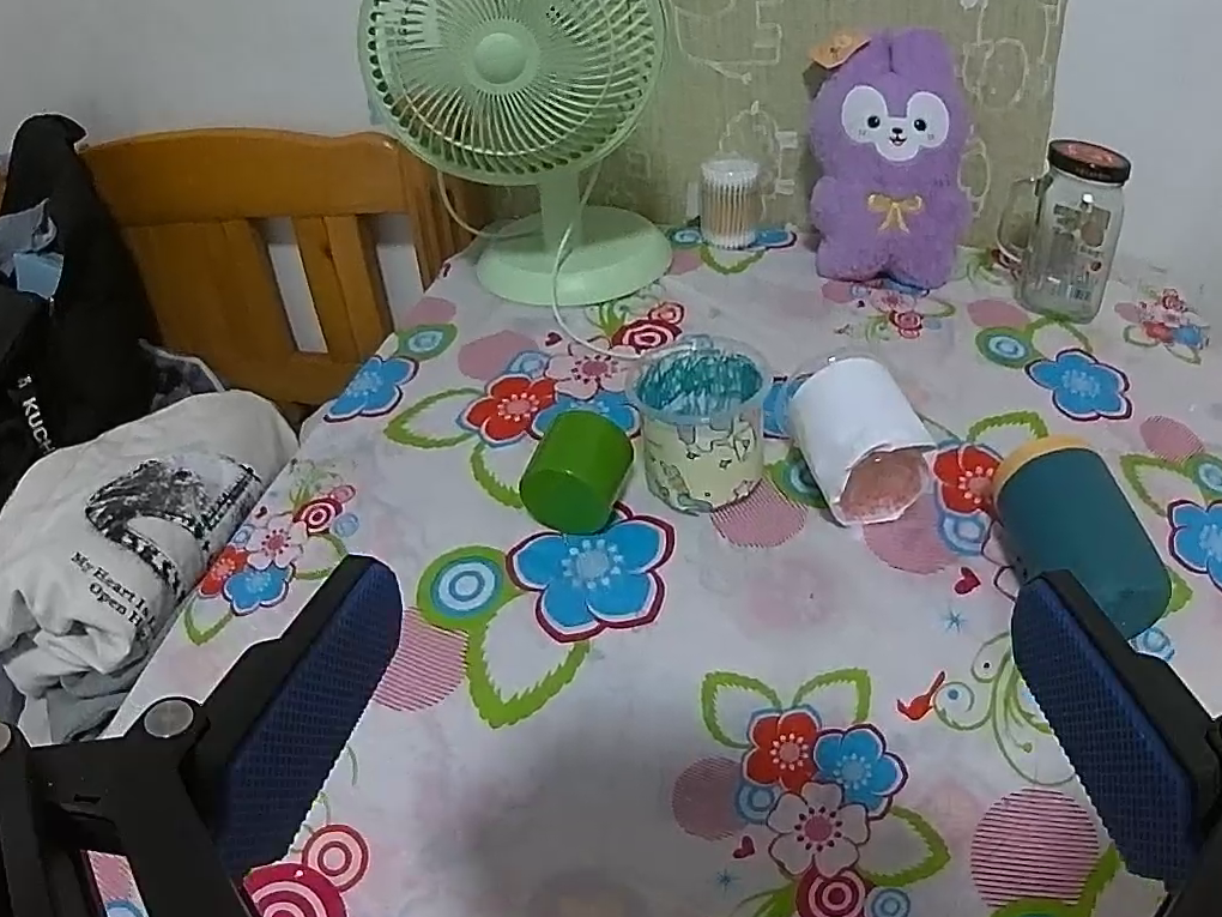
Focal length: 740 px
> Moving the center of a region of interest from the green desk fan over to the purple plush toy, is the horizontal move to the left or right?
Right
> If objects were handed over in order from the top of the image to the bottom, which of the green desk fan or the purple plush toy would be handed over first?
The green desk fan
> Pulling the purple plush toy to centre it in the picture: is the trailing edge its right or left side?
Right
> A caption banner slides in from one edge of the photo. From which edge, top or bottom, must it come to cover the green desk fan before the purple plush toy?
Top
